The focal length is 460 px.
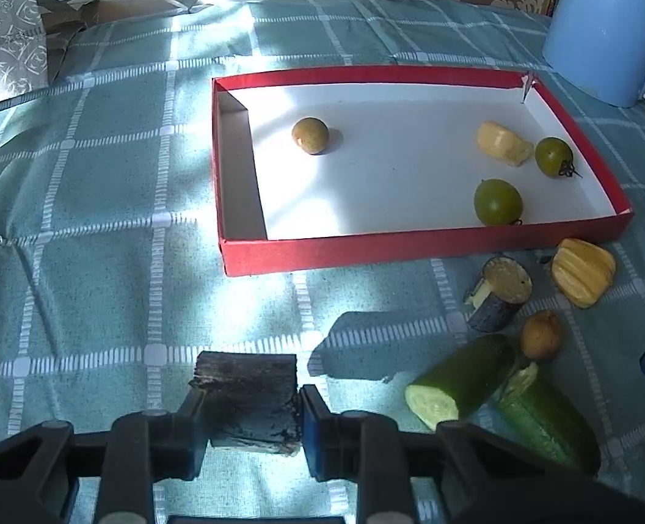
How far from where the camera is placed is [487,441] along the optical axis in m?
0.085

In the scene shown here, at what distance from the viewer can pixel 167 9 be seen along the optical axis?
0.517m

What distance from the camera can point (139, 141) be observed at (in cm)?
35.0

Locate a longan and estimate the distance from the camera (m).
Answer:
[310,135], 0.327 m

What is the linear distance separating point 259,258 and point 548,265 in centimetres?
20.6

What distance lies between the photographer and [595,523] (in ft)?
0.170

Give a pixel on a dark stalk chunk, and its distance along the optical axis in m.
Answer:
(247,411), 0.138 m

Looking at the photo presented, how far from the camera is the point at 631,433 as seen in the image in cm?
23.1

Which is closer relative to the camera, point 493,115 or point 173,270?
point 173,270

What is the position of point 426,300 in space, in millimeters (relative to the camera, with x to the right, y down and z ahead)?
(65, 23, 279)

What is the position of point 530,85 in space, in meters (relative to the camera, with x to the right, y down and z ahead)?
(0.215, -0.177, 0.403)

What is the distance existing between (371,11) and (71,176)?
427mm

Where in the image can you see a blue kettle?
(619, 5)

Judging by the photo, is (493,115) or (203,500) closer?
(203,500)

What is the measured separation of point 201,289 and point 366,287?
10.1 cm

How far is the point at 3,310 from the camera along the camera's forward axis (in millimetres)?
245

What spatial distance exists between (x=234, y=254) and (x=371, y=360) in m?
0.097

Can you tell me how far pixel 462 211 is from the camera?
0.322 meters

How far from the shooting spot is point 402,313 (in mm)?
272

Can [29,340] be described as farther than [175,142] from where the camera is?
No
